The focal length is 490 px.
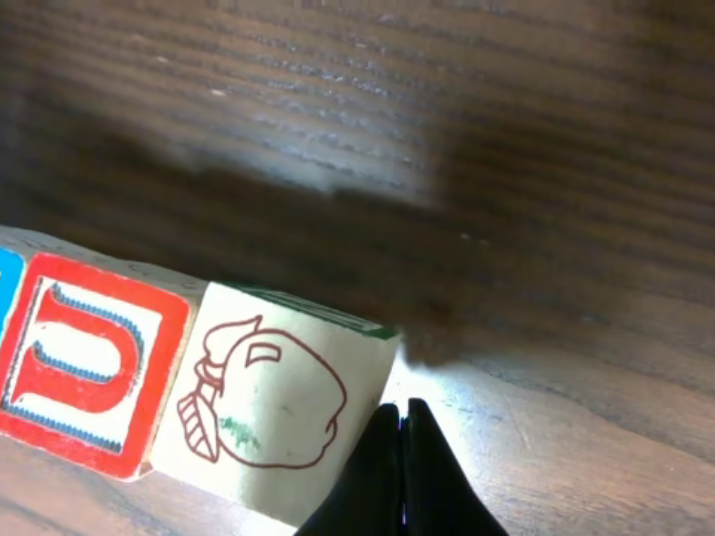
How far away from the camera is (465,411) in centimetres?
10.8

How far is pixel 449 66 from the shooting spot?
88 mm

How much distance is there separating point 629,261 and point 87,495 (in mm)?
152

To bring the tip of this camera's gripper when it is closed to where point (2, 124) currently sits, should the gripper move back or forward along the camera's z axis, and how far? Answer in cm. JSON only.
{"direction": "forward", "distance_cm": 1.8}

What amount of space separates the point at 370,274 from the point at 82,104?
72mm

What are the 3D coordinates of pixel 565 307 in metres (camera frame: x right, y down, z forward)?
(0.043, 0.008, 0.096)

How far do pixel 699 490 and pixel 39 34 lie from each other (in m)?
0.172

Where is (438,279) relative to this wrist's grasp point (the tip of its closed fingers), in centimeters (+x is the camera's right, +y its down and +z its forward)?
(1.1, -3.2, 0.6)

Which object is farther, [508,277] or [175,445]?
[508,277]

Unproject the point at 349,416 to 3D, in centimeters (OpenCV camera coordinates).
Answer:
(-0.1, 2.2, 7.1)

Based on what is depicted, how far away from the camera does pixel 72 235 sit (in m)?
0.117

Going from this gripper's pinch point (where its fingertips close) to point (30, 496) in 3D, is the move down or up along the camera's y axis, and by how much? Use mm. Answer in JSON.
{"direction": "down", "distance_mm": 31}

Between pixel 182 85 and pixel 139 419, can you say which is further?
pixel 182 85

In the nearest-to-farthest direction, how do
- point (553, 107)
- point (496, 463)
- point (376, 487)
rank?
1. point (376, 487)
2. point (553, 107)
3. point (496, 463)

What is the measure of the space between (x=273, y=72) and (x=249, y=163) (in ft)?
0.062

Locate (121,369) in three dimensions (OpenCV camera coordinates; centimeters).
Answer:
(-3.6, 1.6, 7.6)

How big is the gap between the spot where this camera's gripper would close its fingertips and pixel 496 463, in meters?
0.032

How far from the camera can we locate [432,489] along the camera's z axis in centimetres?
6.2

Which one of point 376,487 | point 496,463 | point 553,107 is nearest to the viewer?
point 376,487

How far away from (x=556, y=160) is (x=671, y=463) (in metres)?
0.071

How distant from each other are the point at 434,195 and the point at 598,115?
3.3 centimetres

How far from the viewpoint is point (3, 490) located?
5.77 inches

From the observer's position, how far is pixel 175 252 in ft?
0.368

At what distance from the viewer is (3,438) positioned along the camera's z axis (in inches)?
5.52

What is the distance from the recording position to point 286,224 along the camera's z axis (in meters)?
0.104

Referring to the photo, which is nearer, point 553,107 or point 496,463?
point 553,107

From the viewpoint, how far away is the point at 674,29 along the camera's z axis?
0.258 ft
